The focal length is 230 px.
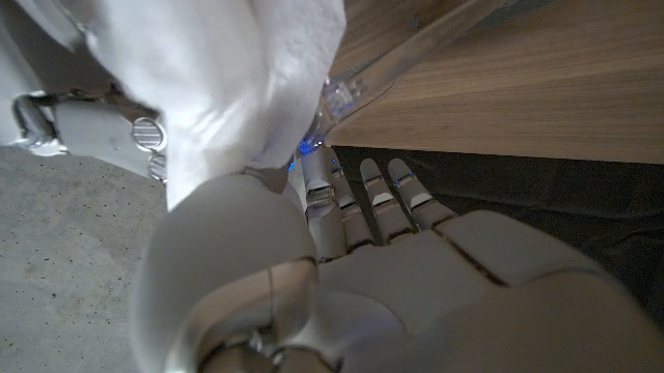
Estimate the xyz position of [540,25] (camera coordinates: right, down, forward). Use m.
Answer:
(0.199, -0.144, 0.215)

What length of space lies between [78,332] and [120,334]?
94 mm

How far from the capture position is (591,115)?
271 mm

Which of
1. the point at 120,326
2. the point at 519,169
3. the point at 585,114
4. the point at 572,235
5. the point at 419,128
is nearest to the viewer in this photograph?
the point at 585,114

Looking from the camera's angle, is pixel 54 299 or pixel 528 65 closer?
pixel 528 65

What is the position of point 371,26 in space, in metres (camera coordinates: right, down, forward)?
(0.059, -0.202, 0.305)

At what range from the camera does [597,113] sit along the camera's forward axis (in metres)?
0.27

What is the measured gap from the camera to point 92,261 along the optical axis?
63.4 cm

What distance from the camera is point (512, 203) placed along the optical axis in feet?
1.28

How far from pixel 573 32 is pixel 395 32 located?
17.0cm

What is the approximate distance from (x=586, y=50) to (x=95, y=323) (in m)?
1.10

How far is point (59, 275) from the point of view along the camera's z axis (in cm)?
60.3

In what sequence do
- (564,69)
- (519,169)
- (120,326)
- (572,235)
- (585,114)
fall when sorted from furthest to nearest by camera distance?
(120,326) → (519,169) → (572,235) → (585,114) → (564,69)

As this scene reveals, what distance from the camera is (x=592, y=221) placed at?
312mm

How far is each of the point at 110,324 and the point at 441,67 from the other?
1.00 metres

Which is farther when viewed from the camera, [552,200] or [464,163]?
[464,163]

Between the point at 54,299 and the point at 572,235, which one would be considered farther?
the point at 54,299

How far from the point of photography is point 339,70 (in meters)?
0.42

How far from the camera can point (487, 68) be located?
11.09 inches

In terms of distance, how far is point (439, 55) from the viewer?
295 millimetres

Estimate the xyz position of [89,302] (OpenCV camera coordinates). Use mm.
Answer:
(-659, 279, 641)

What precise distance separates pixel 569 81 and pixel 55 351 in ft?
3.81

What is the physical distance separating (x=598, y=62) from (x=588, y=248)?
220mm
